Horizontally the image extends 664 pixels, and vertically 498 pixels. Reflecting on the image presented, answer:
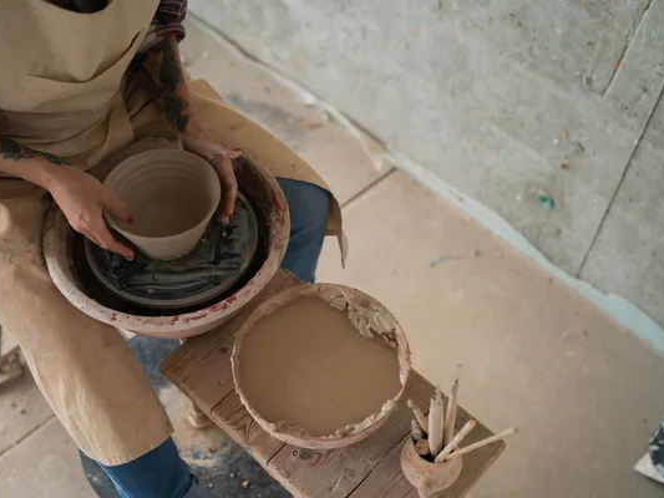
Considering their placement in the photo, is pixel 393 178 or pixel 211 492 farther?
pixel 393 178

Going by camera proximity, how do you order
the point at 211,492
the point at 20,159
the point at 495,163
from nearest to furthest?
the point at 20,159, the point at 211,492, the point at 495,163

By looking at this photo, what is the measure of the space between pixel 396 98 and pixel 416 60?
0.19 m

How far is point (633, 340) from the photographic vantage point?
207 cm

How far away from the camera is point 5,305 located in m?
1.22

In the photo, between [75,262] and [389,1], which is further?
[389,1]

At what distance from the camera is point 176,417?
6.23 feet

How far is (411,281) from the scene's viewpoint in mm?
2188

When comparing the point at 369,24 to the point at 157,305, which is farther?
the point at 369,24

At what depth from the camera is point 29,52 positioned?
1.14 meters

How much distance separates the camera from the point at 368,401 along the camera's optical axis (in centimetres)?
117

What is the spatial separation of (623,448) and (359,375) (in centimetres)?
105

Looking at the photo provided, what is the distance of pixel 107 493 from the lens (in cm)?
177

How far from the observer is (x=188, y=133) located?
4.62ft

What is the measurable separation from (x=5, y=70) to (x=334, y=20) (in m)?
1.31

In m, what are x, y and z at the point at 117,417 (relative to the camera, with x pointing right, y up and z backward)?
(-0.36, -0.29, -1.20)

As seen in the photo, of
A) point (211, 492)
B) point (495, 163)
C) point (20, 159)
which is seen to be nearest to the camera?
point (20, 159)

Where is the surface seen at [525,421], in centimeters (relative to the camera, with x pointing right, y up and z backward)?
(52, -47, -193)

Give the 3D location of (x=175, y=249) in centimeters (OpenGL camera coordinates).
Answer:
(-29, 0, -130)

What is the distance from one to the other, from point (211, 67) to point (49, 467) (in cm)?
158

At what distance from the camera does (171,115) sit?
1.43m

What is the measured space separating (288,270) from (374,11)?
1.03 meters

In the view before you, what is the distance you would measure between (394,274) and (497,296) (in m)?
0.32
